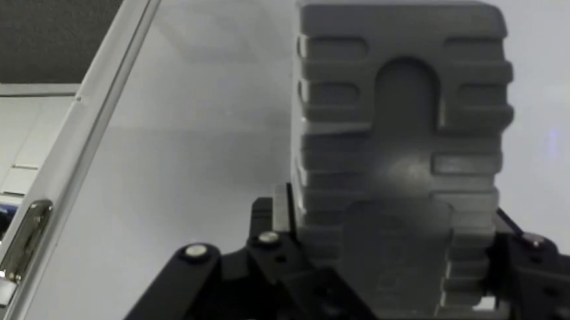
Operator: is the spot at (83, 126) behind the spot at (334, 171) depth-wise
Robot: yes
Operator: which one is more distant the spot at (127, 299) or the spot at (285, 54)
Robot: the spot at (285, 54)
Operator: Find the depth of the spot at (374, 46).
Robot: 0.117 metres
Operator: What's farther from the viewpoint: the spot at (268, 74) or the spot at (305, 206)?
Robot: the spot at (268, 74)
